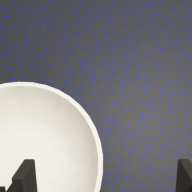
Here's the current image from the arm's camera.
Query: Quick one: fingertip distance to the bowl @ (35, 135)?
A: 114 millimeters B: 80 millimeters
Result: B
